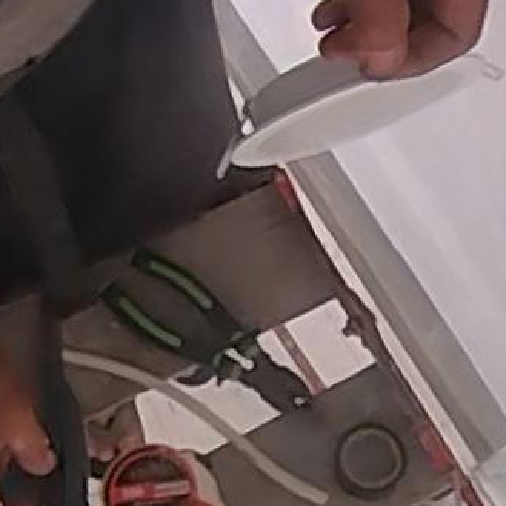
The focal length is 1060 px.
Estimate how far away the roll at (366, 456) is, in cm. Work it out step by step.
Edge pixels: (370, 420), (370, 501)
Physical span across the view ≈ 5.2 cm
Span in the image = 501 - 420 = 81 px
Depth = focal length × physical span / span in the image = 1060 × 5.2 / 81 = 68.0 cm
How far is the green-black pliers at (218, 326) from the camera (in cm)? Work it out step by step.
Edge pixels: (129, 260), (294, 413)
Physical span across the view ≈ 15.2 cm
Span in the image = √((294 - 129)² + (413 - 260)²) = 225 px
Depth = focal length × physical span / span in the image = 1060 × 15.2 / 225 = 71.6 cm
